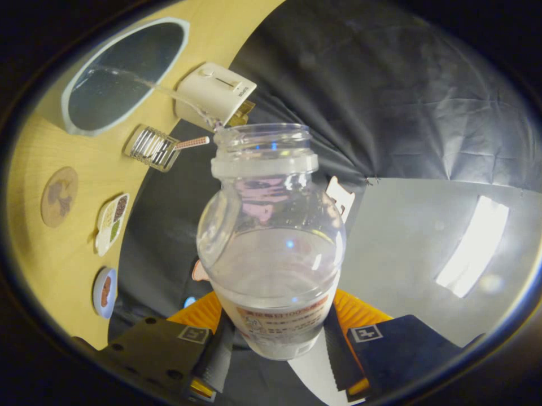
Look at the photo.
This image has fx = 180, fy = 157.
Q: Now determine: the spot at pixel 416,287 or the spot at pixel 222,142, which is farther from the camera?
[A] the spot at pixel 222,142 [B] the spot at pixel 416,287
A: B
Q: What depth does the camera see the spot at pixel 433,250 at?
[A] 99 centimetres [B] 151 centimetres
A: A
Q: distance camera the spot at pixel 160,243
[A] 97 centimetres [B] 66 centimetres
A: B
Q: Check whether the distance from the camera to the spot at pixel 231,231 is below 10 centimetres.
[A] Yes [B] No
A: A
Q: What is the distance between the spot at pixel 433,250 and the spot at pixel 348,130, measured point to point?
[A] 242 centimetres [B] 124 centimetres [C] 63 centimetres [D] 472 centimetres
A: B
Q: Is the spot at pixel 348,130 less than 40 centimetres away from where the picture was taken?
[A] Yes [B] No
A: B
